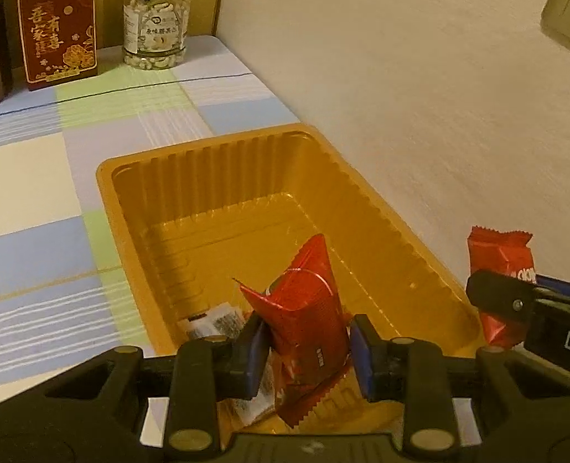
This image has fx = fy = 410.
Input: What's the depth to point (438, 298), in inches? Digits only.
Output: 11.7
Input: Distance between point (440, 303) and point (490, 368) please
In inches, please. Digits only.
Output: 8.9
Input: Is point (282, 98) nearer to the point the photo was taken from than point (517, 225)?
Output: nope
